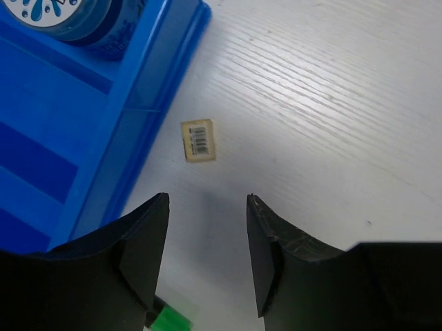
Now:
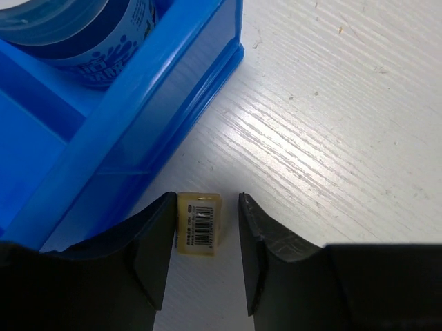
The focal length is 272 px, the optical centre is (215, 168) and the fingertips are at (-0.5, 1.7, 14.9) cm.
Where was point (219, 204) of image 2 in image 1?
[210, 125]
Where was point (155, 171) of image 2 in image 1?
[165, 110]
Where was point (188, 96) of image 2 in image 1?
[176, 52]
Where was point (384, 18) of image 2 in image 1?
out of view
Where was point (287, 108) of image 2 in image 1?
[249, 47]
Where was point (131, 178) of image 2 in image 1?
[149, 116]
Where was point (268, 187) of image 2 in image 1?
[244, 108]
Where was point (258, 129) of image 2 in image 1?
[231, 67]
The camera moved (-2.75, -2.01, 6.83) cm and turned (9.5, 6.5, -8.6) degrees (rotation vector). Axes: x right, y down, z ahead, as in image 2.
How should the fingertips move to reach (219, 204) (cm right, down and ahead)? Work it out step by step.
Match in image 1: (210, 125)
Lens distortion: small
Corrected for the turn = (210, 125) rotated by (-9.5, -6.5, 8.6) degrees = (182, 168)
Parallax in x = 182 − 219 = -37 px
Pixels from centre = 182 − 215 = -33 px
Depth = (focal length × move right − pixels from centre × move ahead) ÷ parallax = (272 × (-2.75) − (-33) × 6.83) ÷ (-37) = (-748 − (-225.39)) ÷ (-37) = -522.61 ÷ (-37) = 14.1 cm
Right of the camera = (x − centre x) × depth ÷ focal length = (219 − 215) × 14.1 ÷ 272 = 0.2 cm
Down from the camera = (y − centre y) × depth ÷ focal length = (204 − 168) × 14.1 ÷ 272 = 1.9 cm
From the fingertips = (right, down, depth) − fingertips = (0.2, 1.9, 14.1) − (-0.5, 1.7, 14.9) = (0.7, 0.2, -0.8) cm
Between the fingers? yes
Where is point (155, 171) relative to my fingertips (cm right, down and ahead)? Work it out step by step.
Match in image 1: (165, 110)
Lens distortion: small
Corrected for the turn = (165, 110) rotated by (-9.5, -6.5, 8.6) degrees = (140, 146)
Parallax in y = 146 − 171 = -25 px
Pixels from centre = 146 − 168 = -22 px
Depth = (focal length × move down − pixels from centre × move ahead) ÷ parallax = (272 × (-2.01) − (-22) × 6.83) ÷ (-25) = (-546.72 − (-150.26)) ÷ (-25) = -396.46 ÷ (-25) = 15.9 cm
Right of the camera = (x − centre x) × depth ÷ focal length = (155 − 215) × 15.9 ÷ 272 = -3.5 cm
Down from the camera = (y − centre y) × depth ÷ focal length = (171 − 168) × 15.9 ÷ 272 = 0.2 cm
From the fingertips = (right, down, depth) − fingertips = (-3.5, 0.2, 15.9) − (-0.5, 1.7, 14.9) = (-3.0, -1.5, 1.0) cm
Between the fingers? no
